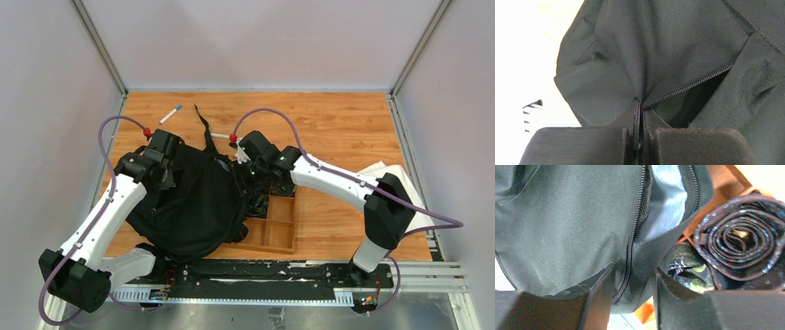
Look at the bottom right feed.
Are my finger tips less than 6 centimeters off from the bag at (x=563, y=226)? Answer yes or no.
No

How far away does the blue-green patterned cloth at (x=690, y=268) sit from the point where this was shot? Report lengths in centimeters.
18.0

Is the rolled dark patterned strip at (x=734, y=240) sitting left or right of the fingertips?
right

